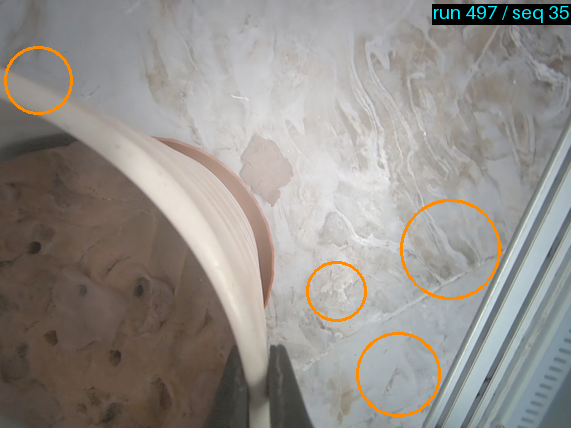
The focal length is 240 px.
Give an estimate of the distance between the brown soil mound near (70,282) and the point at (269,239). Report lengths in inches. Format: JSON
{"value_in": 5.9}
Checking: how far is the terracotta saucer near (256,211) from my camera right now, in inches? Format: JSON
{"value_in": 8.8}
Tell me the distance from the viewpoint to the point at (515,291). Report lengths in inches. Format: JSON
{"value_in": 11.3}
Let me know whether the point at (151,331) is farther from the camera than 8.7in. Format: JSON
{"value": false}
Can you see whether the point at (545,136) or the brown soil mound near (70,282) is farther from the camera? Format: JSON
{"value": "point at (545,136)"}
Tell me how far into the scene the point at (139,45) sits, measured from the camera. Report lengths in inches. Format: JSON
{"value_in": 8.1}
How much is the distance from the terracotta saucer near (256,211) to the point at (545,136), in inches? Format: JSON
{"value_in": 11.5}
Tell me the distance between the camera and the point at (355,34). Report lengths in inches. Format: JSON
{"value_in": 9.1}
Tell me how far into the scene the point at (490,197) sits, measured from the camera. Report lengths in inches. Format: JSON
{"value_in": 10.6}
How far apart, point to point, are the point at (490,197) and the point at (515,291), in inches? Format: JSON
{"value_in": 4.1}
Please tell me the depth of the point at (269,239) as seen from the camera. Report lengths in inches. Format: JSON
{"value_in": 8.9}
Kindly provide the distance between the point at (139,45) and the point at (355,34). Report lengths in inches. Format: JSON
{"value_in": 7.7}
